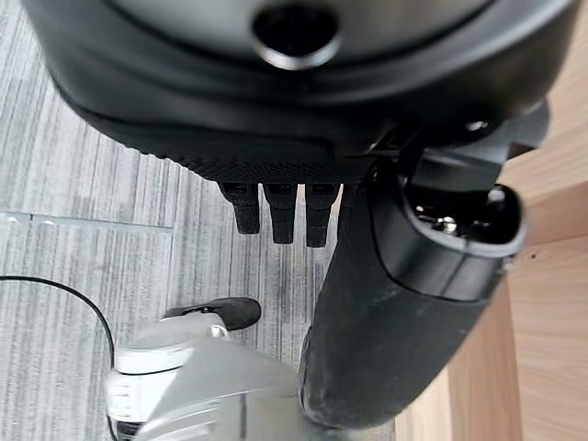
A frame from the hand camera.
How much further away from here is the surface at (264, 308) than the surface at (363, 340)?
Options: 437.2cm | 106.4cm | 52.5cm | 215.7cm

52.5cm

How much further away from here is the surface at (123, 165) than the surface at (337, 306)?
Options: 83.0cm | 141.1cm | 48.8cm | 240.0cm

48.8cm

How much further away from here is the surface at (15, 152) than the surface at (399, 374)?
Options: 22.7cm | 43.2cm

43.2cm

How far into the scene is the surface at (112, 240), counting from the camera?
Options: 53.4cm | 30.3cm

53.4cm

